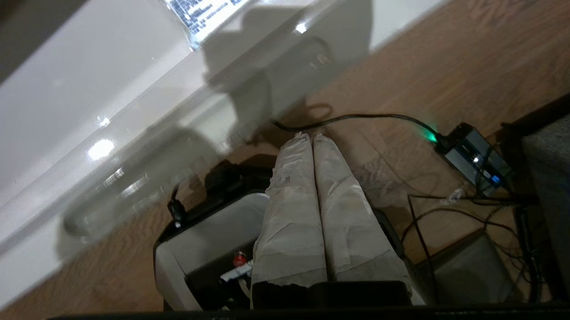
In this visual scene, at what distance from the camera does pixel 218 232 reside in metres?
0.562

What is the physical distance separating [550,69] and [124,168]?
0.970 metres

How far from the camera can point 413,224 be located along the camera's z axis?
903 millimetres

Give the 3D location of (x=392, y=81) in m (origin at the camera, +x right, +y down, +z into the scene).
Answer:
(0.265, -0.200, 0.718)

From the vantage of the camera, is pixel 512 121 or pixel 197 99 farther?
pixel 512 121

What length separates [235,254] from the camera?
58.6 cm

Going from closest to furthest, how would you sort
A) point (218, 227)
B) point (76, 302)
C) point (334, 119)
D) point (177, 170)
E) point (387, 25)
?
point (387, 25) < point (177, 170) < point (218, 227) < point (334, 119) < point (76, 302)

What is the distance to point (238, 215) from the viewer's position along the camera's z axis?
0.549 m

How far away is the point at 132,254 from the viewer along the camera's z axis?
0.910m

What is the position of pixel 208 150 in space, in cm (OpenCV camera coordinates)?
(-8.9, -1.3, 32.7)

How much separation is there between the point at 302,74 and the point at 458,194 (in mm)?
803

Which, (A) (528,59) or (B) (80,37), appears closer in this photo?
(B) (80,37)

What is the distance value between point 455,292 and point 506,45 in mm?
780

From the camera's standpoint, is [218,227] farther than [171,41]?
Yes

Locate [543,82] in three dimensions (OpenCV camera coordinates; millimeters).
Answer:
(659, -204, 735)

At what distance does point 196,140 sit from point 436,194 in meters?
0.781

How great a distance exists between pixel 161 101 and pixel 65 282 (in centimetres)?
100.3

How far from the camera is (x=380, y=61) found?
698 mm

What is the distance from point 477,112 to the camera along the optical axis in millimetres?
759

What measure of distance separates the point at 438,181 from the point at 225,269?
0.645 metres

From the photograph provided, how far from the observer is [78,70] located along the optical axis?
0.924 feet

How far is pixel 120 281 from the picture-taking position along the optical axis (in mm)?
957

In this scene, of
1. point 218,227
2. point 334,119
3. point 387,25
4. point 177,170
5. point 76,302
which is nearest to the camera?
point 387,25
